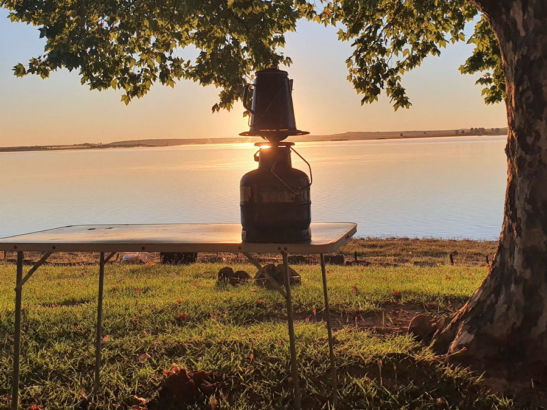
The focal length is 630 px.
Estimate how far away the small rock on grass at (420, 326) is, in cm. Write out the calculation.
Opposite edges: (410, 319), (433, 335)
Physical size ≈ 24.5 cm
Size in pixels = √((433 − 410)² + (335 − 319)²) = 28 px
Depth = focal length × physical size / size in pixels = 630 × 24.5 / 28 = 551.2 cm
